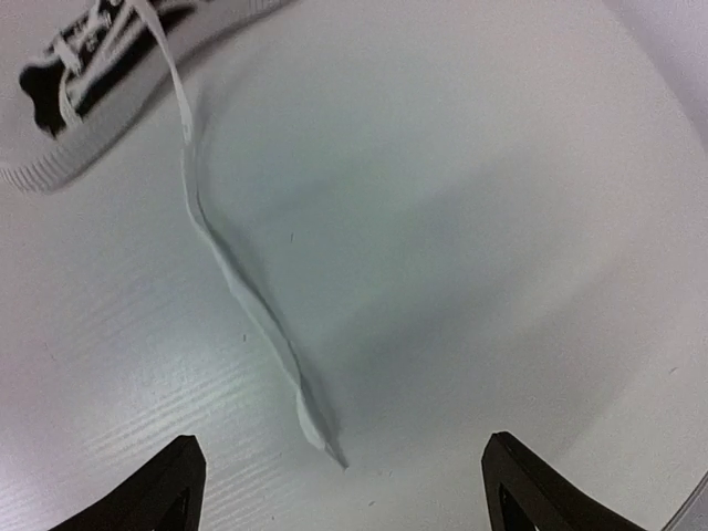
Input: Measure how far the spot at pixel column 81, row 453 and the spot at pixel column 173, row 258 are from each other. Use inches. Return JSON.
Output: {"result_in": 5.6}
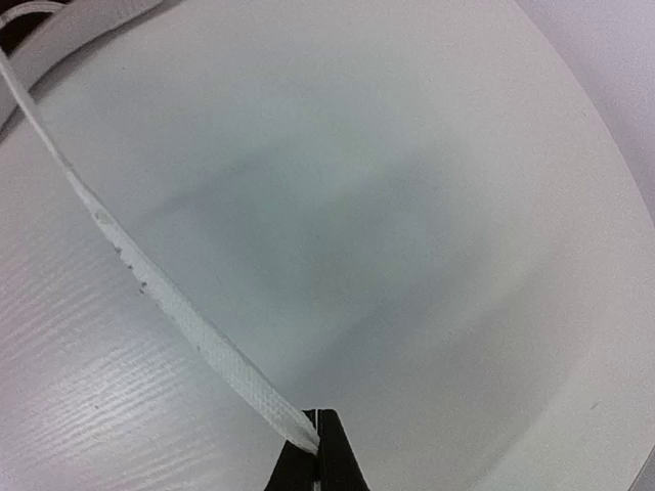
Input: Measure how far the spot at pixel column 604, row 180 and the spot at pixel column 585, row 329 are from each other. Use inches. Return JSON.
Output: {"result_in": 5.2}
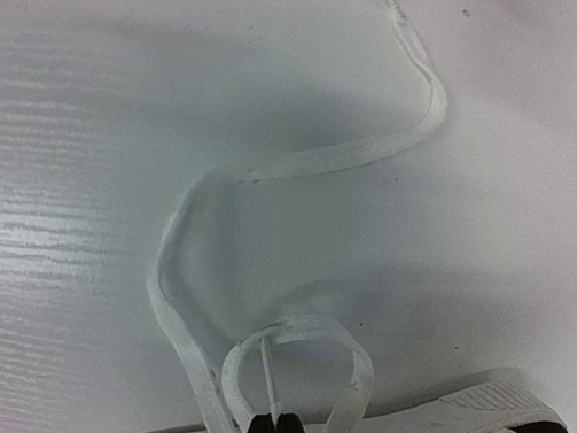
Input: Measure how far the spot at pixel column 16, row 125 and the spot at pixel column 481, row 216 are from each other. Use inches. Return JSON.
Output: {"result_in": 7.4}
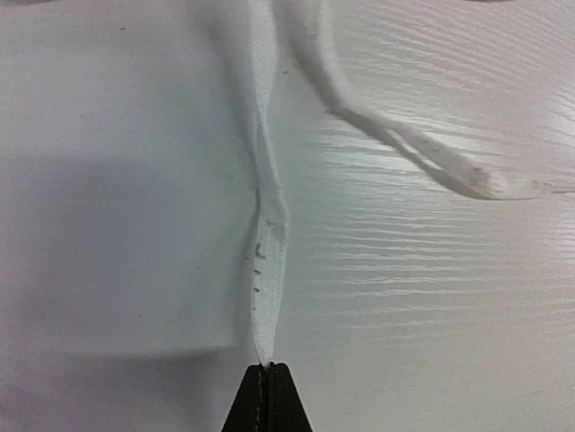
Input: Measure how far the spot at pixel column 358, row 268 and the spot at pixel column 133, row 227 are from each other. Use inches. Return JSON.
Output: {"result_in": 2.8}
